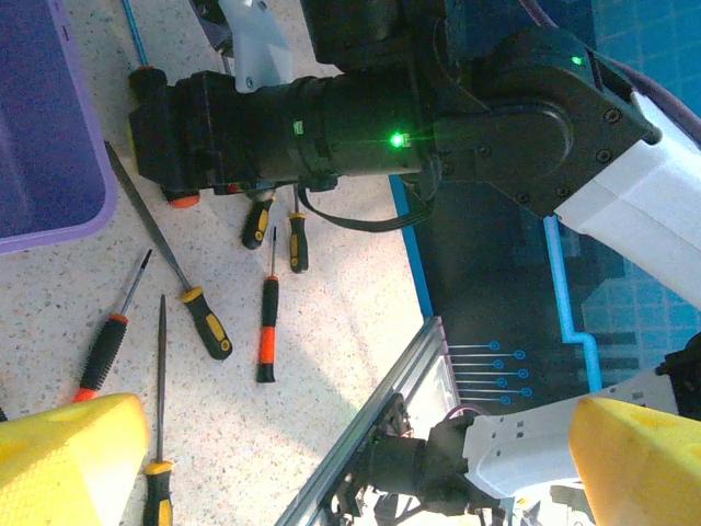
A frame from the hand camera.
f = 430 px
<question>After a 300 millimeters push forward along its pointing axis, is the end effector still shy of the purple tub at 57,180? Return a boolean.</question>
<answer>false</answer>
<question>How far away from the viewer does the screwdriver at 271,287 sit? (Unit: millimetres) Roughly is fine.</question>
<answer>Estimated at 389 millimeters.</answer>
<question>how much to move the arm left or right and up or down so it lines up with the purple tub
(Unit: millimetres) Roughly is fine.</question>
<answer>Jog 161 millimeters to the left and 9 millimeters up.</answer>
